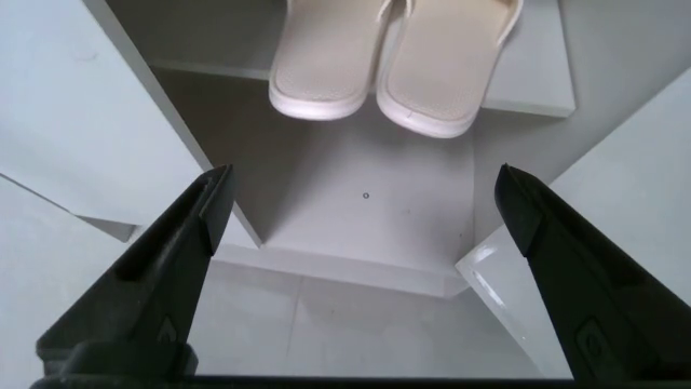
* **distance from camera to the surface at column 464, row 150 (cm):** 43.3
